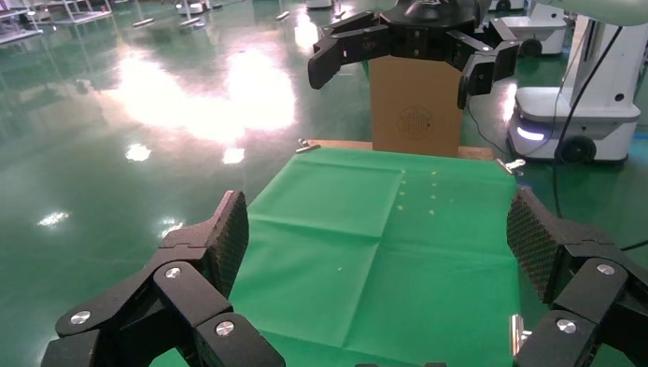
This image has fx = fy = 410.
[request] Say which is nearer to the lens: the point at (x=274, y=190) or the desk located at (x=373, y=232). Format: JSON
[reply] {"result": "desk located at (x=373, y=232)"}
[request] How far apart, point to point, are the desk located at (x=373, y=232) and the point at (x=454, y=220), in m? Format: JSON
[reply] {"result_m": 0.186}
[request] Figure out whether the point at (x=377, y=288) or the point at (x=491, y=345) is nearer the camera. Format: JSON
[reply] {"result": "point at (x=491, y=345)"}
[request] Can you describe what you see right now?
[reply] Between two black gripper fingers I see a creased green cloth-like sheet with a few small pale bits on it, with another black gripper, a brown box and white wheeled machines beyond it on a shiny green floor.
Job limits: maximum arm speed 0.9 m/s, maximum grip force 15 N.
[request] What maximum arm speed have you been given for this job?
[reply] The maximum arm speed is 0.9 m/s.
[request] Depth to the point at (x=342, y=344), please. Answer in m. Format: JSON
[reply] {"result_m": 0.643}
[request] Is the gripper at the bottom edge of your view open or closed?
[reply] It is open, with its two black fingers spread wide apart.
